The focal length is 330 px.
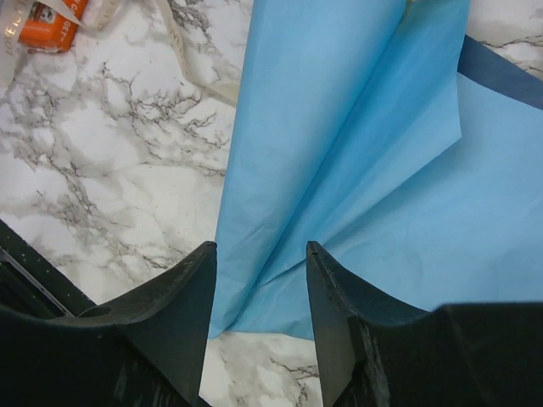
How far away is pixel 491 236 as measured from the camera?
0.198 meters

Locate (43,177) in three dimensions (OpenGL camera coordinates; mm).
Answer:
(-265, 32, -380)

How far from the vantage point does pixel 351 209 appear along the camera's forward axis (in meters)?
0.224

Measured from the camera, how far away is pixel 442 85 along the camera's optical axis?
19.7 centimetres

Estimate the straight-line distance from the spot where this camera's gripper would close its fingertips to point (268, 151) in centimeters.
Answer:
10.1

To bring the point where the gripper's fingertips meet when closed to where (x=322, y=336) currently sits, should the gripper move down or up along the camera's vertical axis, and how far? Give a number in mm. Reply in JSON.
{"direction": "down", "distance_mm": 20}

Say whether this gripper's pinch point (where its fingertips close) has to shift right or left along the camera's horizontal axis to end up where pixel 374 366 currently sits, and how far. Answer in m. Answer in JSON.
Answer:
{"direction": "right", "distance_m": 0.023}

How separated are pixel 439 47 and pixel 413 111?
5.4 cm

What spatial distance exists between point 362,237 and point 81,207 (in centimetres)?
29.3

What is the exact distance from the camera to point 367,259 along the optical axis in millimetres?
230

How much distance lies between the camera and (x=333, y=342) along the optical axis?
8.2cm

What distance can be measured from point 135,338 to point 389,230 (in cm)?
19.6

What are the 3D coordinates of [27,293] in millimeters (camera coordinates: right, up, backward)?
(-265, -95, -354)

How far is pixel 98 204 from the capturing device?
1.128 ft

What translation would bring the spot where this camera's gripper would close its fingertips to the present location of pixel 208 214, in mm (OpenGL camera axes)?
(-52, 12, -148)

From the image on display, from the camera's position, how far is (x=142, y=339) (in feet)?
0.218

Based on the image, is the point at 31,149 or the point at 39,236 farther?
the point at 31,149

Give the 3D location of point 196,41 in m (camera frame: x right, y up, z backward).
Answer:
(-0.078, 0.166, -0.336)

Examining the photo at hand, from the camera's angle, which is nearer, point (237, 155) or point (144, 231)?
point (237, 155)

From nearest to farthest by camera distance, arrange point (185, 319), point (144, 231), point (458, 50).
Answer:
point (185, 319) → point (458, 50) → point (144, 231)

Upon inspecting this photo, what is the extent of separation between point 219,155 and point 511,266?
0.232 m

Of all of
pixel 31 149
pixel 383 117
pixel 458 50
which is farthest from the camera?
pixel 31 149

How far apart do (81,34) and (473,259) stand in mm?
473

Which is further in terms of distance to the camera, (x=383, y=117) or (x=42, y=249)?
(x=42, y=249)

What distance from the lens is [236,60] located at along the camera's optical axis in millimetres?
315

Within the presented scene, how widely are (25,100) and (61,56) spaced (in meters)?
0.073

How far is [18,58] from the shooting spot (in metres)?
0.435
